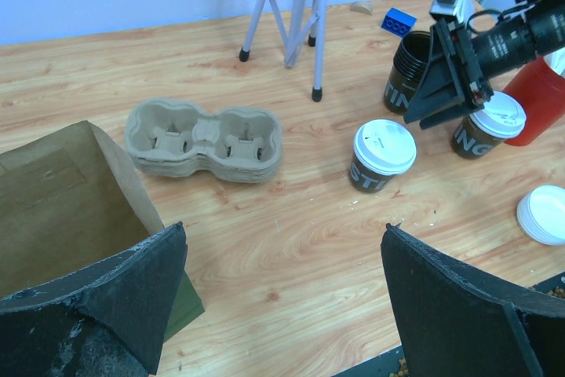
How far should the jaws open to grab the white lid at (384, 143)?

3.4 inches

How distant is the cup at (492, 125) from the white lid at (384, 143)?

7.6 inches

